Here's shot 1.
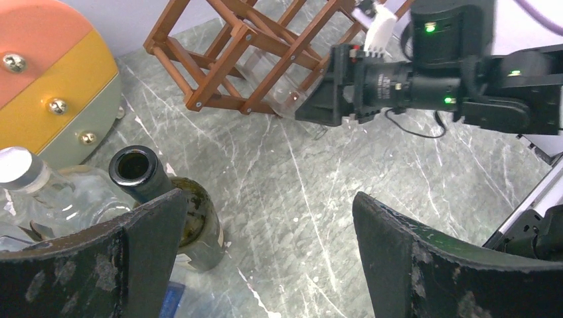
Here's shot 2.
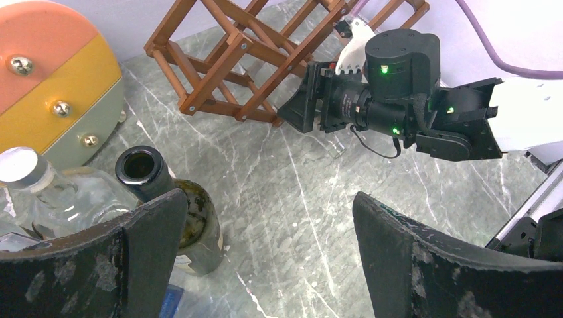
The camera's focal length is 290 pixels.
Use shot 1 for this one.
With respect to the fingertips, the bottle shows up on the left side of the frame.
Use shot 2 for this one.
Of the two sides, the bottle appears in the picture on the left.
